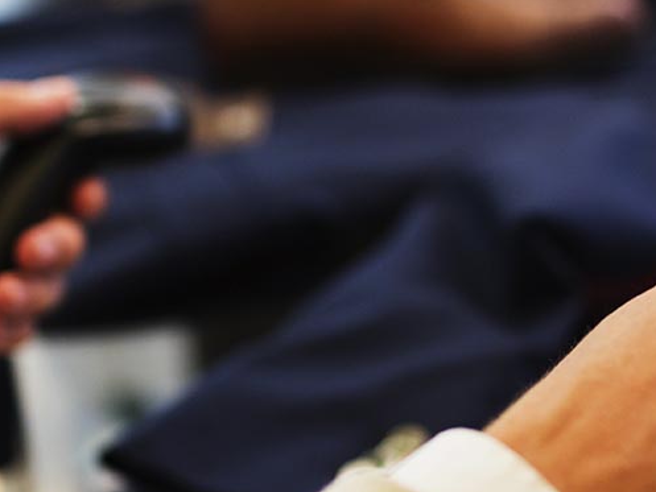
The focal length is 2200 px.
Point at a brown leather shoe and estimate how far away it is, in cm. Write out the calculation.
Pixel: (408, 12)
Edge pixels: (202, 12), (643, 9)
Size in pixels = sqrt((643 - 202)^2 + (12 - 9)^2) = 441 px
Physical size ≈ 25.3 cm
Depth = focal length * physical size / size in pixels = 2200 * 25.3 / 441 = 126.2 cm
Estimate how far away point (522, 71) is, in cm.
126.9
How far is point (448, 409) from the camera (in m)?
0.870
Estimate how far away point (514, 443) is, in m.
0.601
